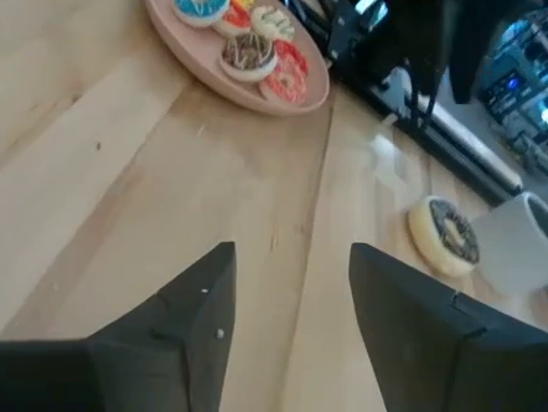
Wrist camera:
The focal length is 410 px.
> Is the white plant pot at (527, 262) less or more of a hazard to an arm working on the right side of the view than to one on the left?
more
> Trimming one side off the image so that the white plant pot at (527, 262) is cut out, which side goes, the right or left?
right
